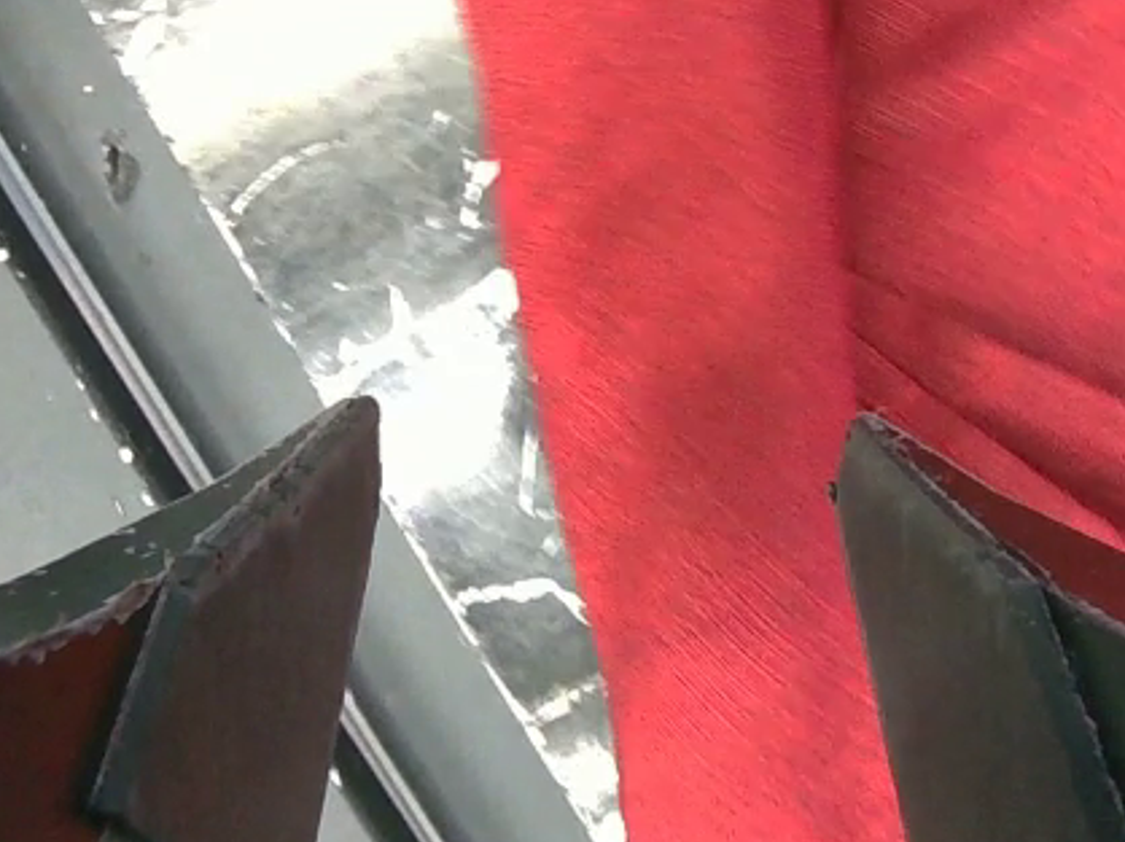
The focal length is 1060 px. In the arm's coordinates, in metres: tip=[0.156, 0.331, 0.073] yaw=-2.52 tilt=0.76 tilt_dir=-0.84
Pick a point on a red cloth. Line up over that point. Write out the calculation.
Red cloth: pixel (978, 82)
Where the gripper would land: (617, 394)
Error right in the picture ≈ 0.065 m
Error up in the picture ≈ 0.054 m
Picture right, in the arm's axes = (cos(yaw), sin(yaw)) = (cos(-2.52), sin(-2.52)) = (-0.813, -0.582)
Picture up, in the arm's axes = (-sin(yaw), cos(yaw)) = (0.582, -0.813)
Move = error right × picture right + error up × picture up = 0.065 × (-0.813, -0.582) + 0.054 × (0.582, -0.813) = (-0.021, -0.082) m
Target = tip + move = (0.156, 0.331) + (-0.021, -0.082) = (0.135, 0.249) m
Length of the move = √((-0.021)² + (-0.082)²) = 0.085 m
Lined up to begin with (within 0.02 m)? 0.085 ≥ 0.02, so no
